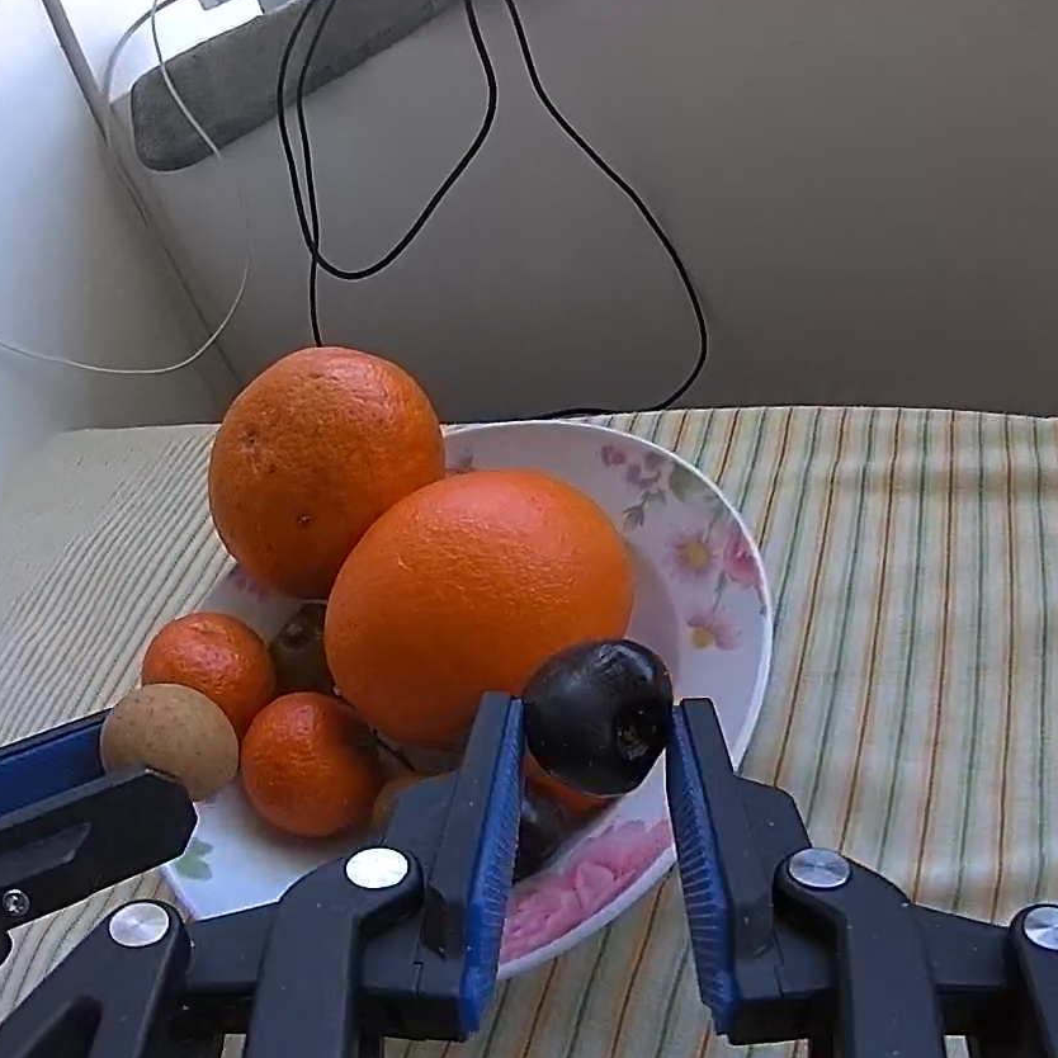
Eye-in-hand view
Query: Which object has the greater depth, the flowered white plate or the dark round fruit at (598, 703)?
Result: flowered white plate
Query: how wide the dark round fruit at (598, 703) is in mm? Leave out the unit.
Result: 22
